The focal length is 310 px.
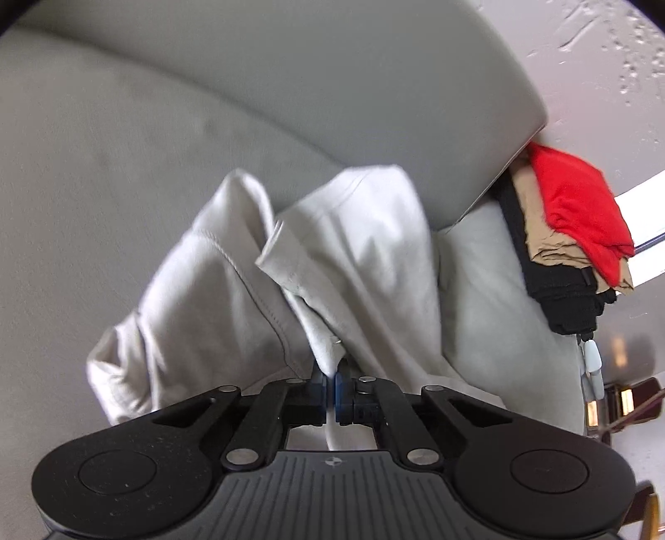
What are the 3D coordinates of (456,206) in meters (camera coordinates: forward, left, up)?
(0.354, -0.150, 0.107)

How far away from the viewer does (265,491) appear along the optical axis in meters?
0.049

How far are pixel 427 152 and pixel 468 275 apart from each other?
145 mm

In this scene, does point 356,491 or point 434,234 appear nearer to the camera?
point 356,491

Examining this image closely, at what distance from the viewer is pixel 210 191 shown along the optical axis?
17.9 centimetres

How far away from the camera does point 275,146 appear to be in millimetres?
230

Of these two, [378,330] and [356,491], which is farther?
[378,330]

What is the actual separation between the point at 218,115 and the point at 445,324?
0.947ft

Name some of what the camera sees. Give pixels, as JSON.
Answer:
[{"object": "white garment", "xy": [233, 291]}]

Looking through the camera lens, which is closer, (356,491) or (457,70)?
(356,491)

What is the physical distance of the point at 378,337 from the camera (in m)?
0.187

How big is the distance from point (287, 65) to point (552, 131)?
0.448 m

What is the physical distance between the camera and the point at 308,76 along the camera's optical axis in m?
0.233

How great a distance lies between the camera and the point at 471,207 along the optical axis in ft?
1.184

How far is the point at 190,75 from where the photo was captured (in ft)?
0.675

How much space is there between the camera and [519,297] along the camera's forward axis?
31.7 centimetres

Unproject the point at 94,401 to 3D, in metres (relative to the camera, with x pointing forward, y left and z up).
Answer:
(0.100, 0.108, -0.048)

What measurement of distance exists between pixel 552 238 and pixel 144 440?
402 millimetres
